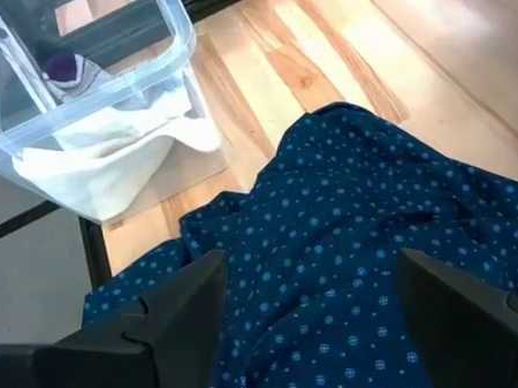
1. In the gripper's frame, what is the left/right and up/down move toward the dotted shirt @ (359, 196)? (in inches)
right: 1.6 / down: 1.1
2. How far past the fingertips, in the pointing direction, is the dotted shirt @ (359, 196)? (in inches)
5.6
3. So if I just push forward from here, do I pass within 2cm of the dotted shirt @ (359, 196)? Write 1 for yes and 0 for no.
0
